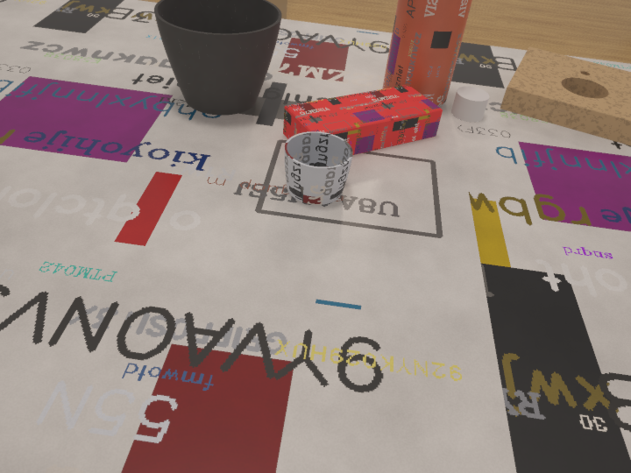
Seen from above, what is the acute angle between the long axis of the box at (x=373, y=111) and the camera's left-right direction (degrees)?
29 degrees

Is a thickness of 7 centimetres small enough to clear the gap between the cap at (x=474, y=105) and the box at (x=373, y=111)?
no

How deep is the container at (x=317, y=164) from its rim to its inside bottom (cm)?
3 centimetres

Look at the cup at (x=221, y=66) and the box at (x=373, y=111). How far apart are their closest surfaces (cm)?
3 centimetres

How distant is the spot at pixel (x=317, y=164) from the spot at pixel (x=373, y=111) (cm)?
6 centimetres

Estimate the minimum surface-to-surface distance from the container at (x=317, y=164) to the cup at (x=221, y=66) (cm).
7 centimetres

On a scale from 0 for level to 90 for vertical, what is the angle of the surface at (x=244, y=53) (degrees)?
79 degrees

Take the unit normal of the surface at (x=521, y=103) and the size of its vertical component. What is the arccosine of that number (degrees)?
90 degrees

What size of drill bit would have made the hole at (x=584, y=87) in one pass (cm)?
4 centimetres

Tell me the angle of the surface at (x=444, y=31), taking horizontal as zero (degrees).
90 degrees

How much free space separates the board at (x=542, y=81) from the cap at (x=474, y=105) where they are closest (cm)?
2 centimetres

